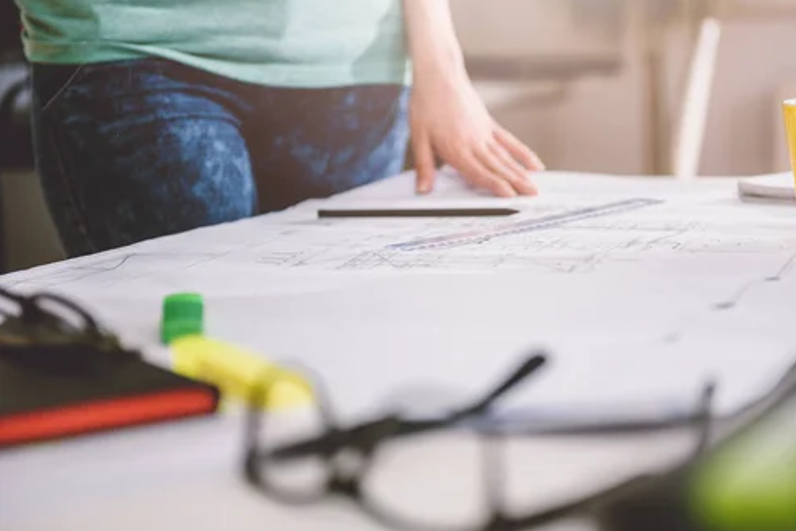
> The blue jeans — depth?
5.1 feet
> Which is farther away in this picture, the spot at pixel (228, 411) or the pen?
The pen
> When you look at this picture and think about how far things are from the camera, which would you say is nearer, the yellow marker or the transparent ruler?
The yellow marker
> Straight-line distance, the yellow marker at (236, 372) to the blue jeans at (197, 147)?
2.2 feet
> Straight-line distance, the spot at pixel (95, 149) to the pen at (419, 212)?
1.1 feet
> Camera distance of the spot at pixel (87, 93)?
5.2 feet
